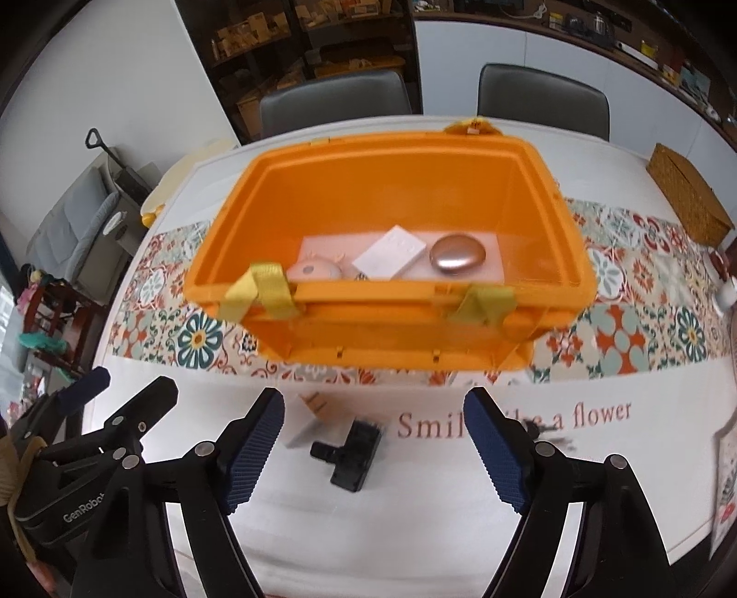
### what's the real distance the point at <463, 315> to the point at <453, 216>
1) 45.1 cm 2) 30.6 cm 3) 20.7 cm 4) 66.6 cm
3) 20.7 cm

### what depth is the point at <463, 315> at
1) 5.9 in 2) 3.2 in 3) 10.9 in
1) 5.9 in

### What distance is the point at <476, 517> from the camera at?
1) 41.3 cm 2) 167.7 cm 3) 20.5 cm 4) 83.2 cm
3) 20.5 cm

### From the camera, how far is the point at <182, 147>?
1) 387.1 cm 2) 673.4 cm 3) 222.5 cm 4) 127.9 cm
4) 127.9 cm

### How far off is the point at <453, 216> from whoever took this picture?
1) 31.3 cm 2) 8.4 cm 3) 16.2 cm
1) 31.3 cm

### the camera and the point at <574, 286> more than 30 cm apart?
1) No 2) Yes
1) No

